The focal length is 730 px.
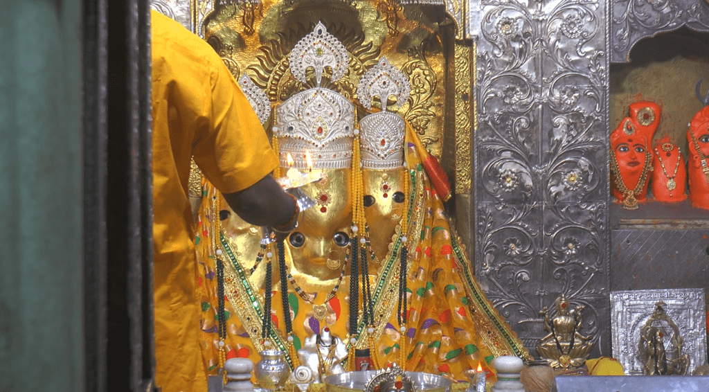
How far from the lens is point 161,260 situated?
4.66ft

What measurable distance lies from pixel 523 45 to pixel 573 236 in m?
1.08

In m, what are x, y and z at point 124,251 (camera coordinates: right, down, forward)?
(-0.14, 0.03, 0.44)

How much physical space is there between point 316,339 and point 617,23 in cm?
233

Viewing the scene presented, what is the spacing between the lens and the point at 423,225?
13.2 feet

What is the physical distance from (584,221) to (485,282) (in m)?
0.64

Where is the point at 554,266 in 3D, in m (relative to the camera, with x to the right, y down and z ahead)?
(1.10, 0.39, 3.99)

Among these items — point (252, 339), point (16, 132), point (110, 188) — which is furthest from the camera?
point (252, 339)

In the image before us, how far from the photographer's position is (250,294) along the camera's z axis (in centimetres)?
387

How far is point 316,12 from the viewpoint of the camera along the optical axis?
4.23 m

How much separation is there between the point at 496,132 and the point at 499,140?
0.05 m

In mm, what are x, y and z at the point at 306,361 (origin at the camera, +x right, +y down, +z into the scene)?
(-214, 738, 3240)

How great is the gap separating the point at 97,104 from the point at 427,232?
3.70m

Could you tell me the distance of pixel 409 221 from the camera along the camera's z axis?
4012 millimetres

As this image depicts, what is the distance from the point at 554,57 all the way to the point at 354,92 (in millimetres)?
1132

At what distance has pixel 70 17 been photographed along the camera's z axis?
0.35 m

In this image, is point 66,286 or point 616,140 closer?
point 66,286

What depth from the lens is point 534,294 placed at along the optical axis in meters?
3.98

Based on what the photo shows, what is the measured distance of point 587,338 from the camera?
3.37 m

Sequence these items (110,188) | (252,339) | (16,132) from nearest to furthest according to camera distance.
(16,132), (110,188), (252,339)

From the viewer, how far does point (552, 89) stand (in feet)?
13.0

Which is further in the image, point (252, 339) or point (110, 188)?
point (252, 339)
